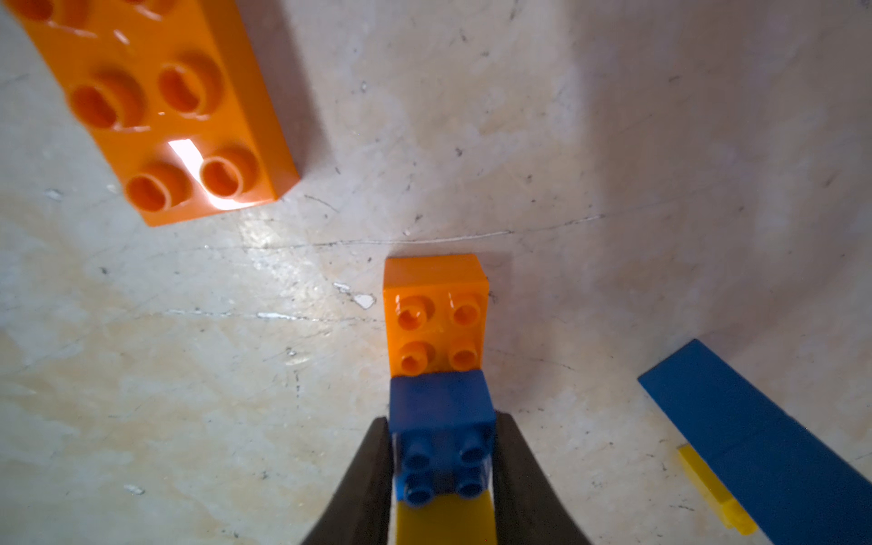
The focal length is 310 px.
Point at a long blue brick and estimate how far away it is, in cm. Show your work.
Location: (755, 448)
Edges: (730, 491), (791, 417)
Apparent span = √((791 - 730)² + (491 - 417)²) = 96 px
Physical span ≈ 3.2 cm
Distance from the camera = focal length · physical span / apparent span = 310 · 3.2 / 96 = 10.3 cm
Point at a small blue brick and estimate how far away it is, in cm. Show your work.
Location: (441, 414)
Edges: (394, 442), (494, 433)
Apparent span = √((494 - 394)² + (442 - 433)²) = 100 px
Physical span ≈ 2.8 cm
Distance from the camera = focal length · physical span / apparent span = 310 · 2.8 / 100 = 8.7 cm
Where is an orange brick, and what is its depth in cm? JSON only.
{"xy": [434, 325], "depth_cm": 9.3}
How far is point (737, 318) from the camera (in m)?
0.140
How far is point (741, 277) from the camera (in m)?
0.129
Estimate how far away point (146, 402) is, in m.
0.120
